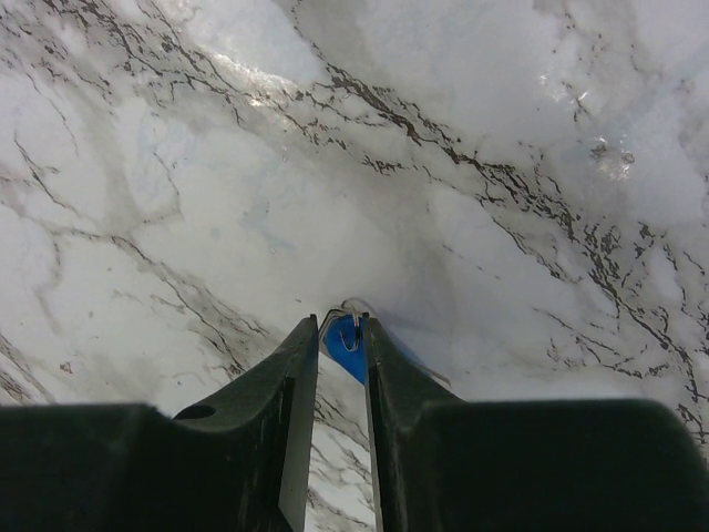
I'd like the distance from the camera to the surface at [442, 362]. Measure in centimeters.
About 15.7 centimeters.
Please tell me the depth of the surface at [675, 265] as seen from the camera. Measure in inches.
About 4.9 inches.
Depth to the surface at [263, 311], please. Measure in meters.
About 0.167 meters.
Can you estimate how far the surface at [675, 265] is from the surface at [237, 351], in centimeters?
About 15.5 centimeters.
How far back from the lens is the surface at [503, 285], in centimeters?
About 13.9 centimeters.
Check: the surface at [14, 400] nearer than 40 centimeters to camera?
Yes.
